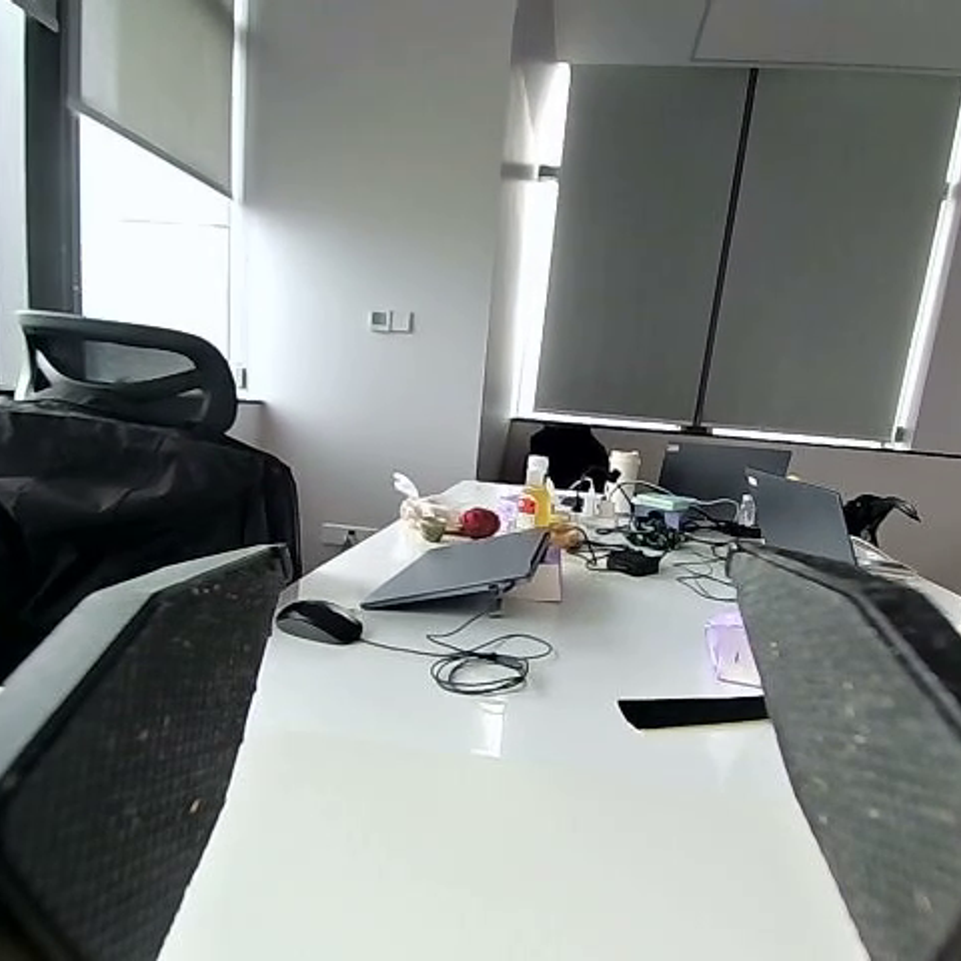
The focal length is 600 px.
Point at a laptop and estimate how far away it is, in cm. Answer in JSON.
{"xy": [503, 565], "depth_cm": 84.0}
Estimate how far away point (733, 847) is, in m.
0.424
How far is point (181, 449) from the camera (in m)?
0.726
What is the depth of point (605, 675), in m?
0.679
